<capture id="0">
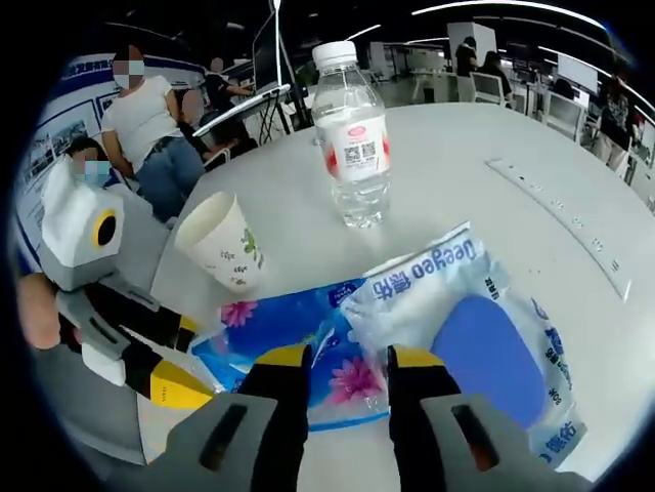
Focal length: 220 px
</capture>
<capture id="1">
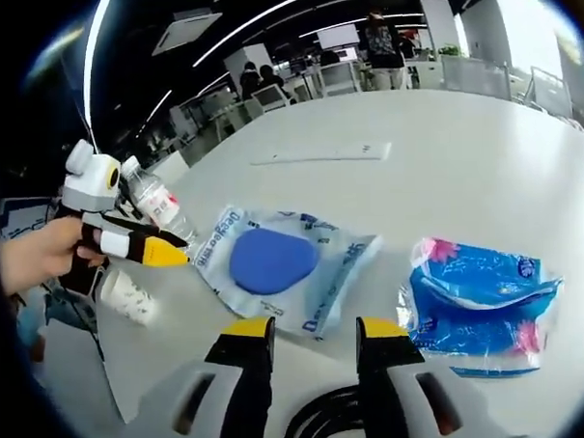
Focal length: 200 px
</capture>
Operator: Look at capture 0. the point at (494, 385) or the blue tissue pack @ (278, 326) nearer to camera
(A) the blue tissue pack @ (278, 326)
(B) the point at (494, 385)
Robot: B
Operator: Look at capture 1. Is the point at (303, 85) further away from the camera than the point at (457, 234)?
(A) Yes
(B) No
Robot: A
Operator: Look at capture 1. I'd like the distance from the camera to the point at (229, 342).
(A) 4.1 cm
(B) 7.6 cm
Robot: B
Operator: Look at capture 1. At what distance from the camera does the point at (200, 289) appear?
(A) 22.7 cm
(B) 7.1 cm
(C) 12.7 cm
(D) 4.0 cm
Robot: A
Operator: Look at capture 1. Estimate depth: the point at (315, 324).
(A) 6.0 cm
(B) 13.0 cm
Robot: B
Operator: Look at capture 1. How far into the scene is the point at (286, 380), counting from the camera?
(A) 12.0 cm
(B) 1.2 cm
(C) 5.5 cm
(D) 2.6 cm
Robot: A
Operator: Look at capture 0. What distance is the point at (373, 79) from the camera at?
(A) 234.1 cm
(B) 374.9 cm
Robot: B
